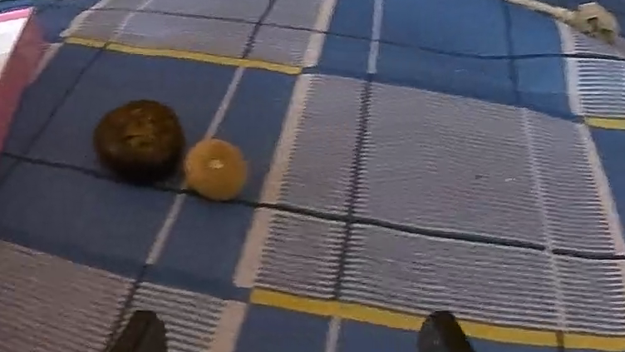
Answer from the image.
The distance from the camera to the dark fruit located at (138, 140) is 22.2 centimeters.
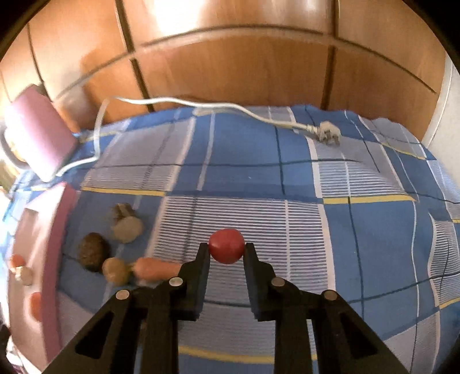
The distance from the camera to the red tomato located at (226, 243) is 10.9 centimeters.
